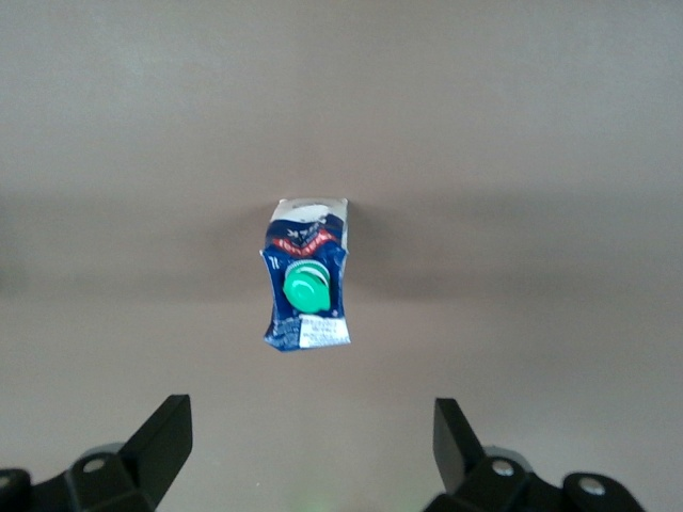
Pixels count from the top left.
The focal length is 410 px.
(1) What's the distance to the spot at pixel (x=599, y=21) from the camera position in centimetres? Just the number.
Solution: 40.3
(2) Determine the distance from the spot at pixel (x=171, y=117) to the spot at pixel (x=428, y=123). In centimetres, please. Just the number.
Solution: 26.9
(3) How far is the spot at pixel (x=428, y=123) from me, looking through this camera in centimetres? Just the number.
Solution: 43.3
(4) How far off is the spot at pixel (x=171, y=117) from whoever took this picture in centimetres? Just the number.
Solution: 42.8
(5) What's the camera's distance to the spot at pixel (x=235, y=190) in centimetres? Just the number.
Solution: 45.4
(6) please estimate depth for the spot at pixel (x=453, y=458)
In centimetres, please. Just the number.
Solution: 12.2
